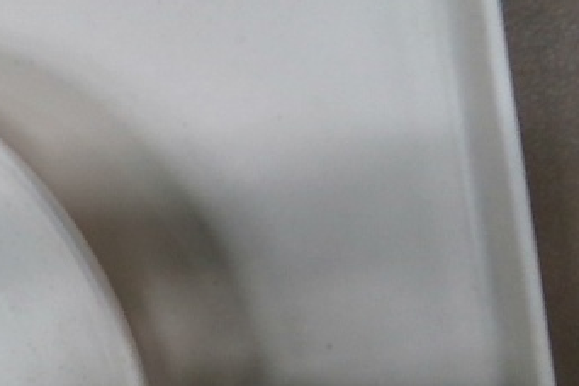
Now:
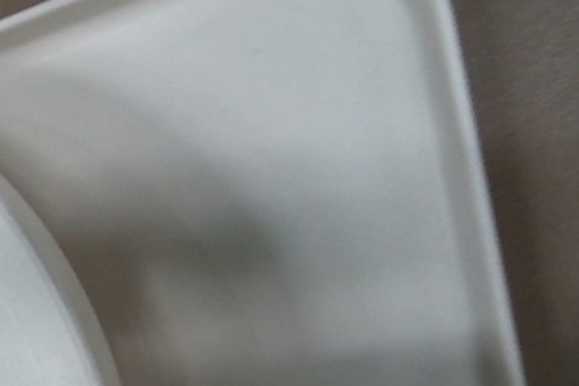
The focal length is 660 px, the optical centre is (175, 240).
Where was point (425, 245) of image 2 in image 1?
[428, 145]
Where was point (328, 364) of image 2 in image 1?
[310, 289]
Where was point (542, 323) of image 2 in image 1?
[561, 238]
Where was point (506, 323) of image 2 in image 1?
[521, 236]
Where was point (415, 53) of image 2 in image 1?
out of view
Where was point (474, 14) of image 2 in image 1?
out of view
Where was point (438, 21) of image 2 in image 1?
out of view
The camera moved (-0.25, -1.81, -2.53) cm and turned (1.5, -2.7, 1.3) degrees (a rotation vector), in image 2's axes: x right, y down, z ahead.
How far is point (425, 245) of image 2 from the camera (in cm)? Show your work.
Same point in image 1: (428, 145)
Lens distortion: small
Corrected for the turn = (428, 145) rotated by (-1.5, 2.7, -1.3) degrees = (461, 155)
Shift in y = 155 - 245 = -90 px
Pixels from centre = 155 - 240 = -85 px
Depth = (focal length × move down - pixels from centre × move ahead) / shift = (660 × (-1.81) - (-85) × (-2.53)) / (-90) = (-1194.6 - 215.05) / (-90) = -1409.65 / (-90) = 15.7 cm
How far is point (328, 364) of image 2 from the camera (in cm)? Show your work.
Same point in image 1: (310, 289)
Lens distortion: small
Corrected for the turn = (310, 289) rotated by (-1.5, 2.7, -1.3) degrees = (344, 304)
Shift in y = 304 - 364 = -60 px
Pixels from centre = 304 - 240 = 64 px
Depth = (focal length × move down - pixels from centre × move ahead) / shift = (660 × (-1.81) - 64 × (-2.53)) / (-60) = (-1194.6 - (-161.92)) / (-60) = -1032.68 / (-60) = 17.2 cm
